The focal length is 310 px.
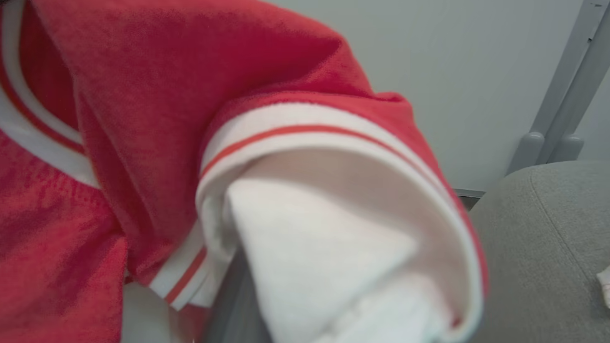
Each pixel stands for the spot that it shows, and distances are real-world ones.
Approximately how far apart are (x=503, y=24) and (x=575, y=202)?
333 millimetres

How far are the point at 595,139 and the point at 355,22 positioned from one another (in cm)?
49.3

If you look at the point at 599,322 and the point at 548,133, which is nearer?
the point at 599,322

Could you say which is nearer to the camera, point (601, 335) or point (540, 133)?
point (601, 335)

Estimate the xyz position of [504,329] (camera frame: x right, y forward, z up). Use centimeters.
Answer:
(18.4, 30.3, -14.6)

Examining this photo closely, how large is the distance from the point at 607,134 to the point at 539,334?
0.518 meters

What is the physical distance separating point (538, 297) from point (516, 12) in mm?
437

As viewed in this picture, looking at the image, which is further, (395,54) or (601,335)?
(395,54)

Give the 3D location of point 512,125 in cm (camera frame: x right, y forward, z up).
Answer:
(38.9, 60.2, 8.6)

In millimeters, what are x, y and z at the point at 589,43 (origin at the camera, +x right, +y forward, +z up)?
(457, 499, 205)

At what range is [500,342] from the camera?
12.01 inches

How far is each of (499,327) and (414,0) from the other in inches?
18.42

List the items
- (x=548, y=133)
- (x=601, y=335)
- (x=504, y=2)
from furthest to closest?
(x=548, y=133) > (x=504, y=2) > (x=601, y=335)

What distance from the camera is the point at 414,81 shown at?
22.85 inches

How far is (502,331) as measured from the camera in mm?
306

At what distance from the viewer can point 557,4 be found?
1.548ft

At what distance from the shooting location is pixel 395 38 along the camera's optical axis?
540mm

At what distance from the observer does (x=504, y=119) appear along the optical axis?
59.6 cm

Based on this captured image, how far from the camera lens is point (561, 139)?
595 millimetres

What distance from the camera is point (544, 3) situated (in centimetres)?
47.4

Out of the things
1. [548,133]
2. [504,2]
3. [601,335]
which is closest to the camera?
[601,335]

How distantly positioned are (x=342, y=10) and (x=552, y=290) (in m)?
0.476

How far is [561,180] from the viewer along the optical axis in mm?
342
